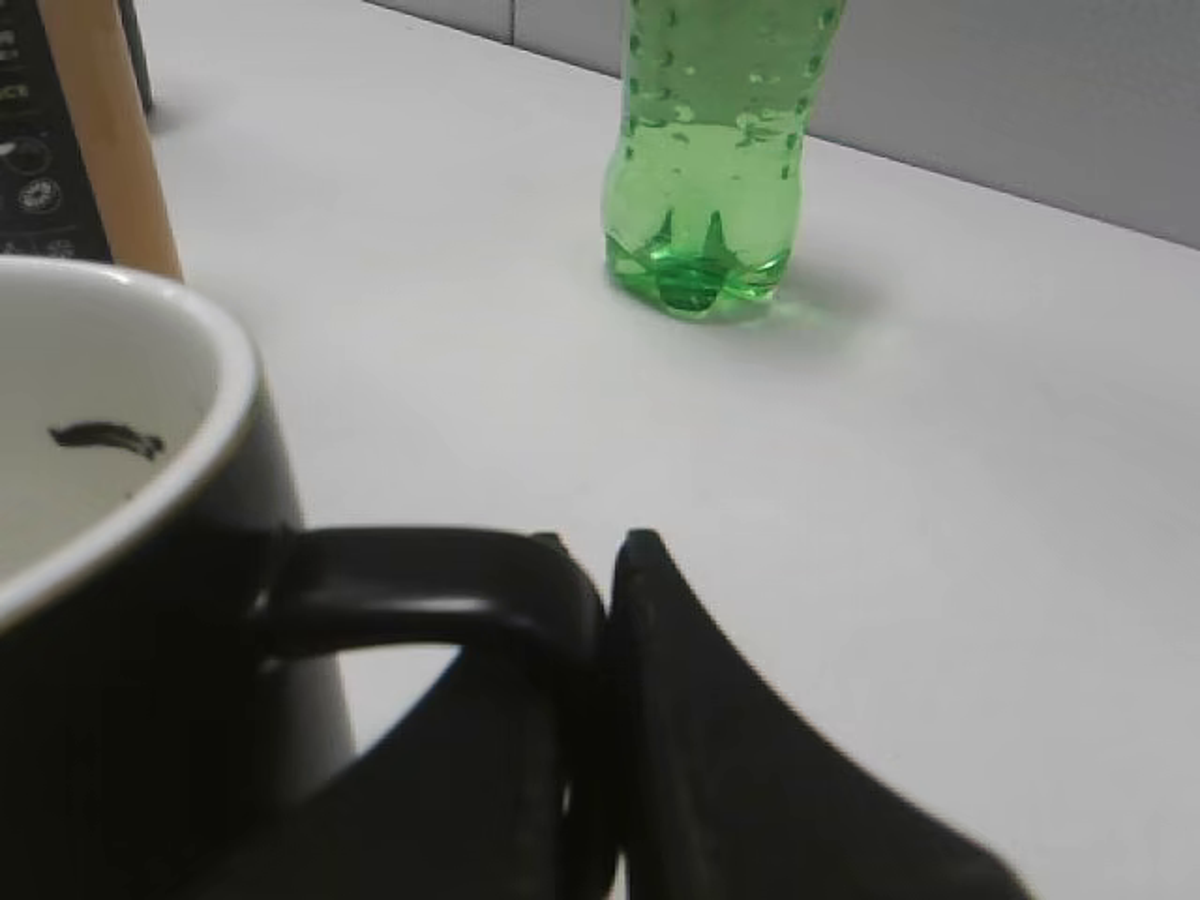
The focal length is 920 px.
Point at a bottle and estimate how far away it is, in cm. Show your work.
Pixel: (722, 74)
Opposite edges: (619, 141), (799, 163)
Apparent size = sqrt((799 - 619)^2 + (163 - 141)^2) = 181 px
Real size ≈ 5.3 cm
Distance = focal length * real size / apparent size = 920 * 5.3 / 181 = 26.9 cm
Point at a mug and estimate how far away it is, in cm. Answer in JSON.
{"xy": [177, 617], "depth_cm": 7.3}
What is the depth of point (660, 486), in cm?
22.6
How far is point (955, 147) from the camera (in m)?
0.381
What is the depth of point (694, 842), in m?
0.060
